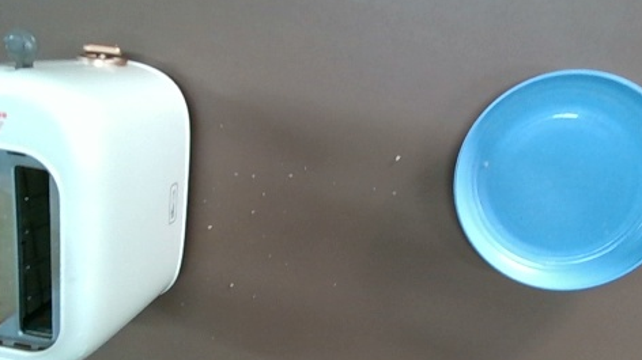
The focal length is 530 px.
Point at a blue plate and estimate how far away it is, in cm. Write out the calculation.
Position in the image: (570, 170)
Edge pixels: (570, 71), (570, 290)
Size in pixels = 290 - 71 = 219 px
Real size: about 19.6 cm
Depth = focal length * real size / size in pixels = 530 * 19.6 / 219 = 47.4 cm
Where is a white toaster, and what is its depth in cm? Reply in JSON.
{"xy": [80, 139], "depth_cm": 34.4}
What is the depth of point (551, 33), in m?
0.45
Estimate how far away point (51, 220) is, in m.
0.36
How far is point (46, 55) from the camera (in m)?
0.49
